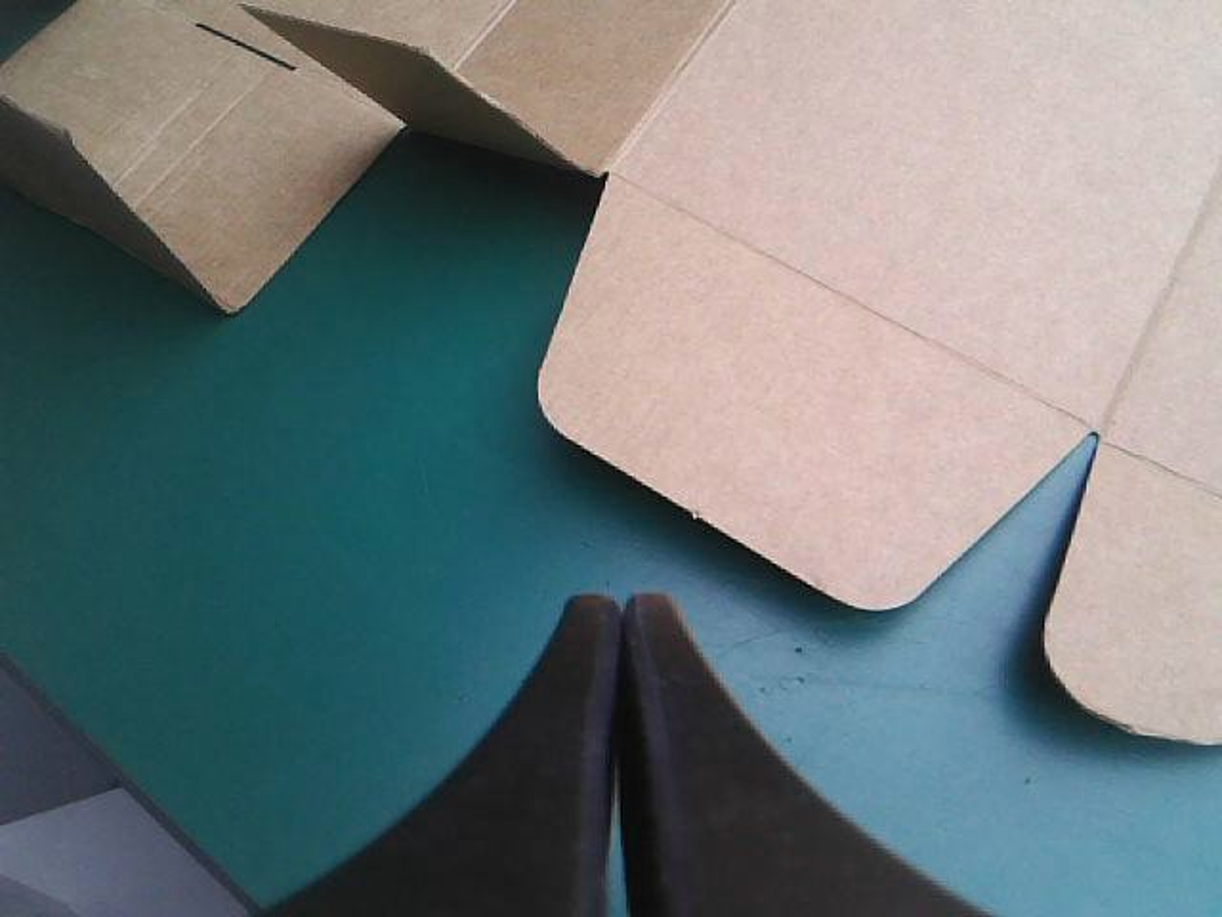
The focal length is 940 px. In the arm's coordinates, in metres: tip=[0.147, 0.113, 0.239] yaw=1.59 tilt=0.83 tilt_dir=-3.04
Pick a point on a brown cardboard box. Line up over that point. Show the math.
Brown cardboard box: pixel (159, 128)
Spot straight below the gripper: (659, 787)
Error right in the image: about -0.196 m
Error up in the image: about 0.243 m
Image right, in the arm's axes = (cos(yaw), sin(yaw)) = (cos(1.59), sin(1.59)) = (-0.019, 1.000)
Image up, in the arm's axes = (-sin(yaw), cos(yaw)) = (-1.000, -0.019)
Move = error right * image right + error up * image up = -0.196 * (-0.019, 1.000) + 0.243 * (-1.000, -0.019) = (-0.239, -0.201) m
New position = tip + move = (0.147, 0.113) + (-0.239, -0.201) = (-0.092, -0.088) m
Length of the move = sqrt((-0.239)^2 + (-0.201)^2) = 0.312 m
Lined up to begin with (within 0.02 m)? 0.312 >= 0.02, so no
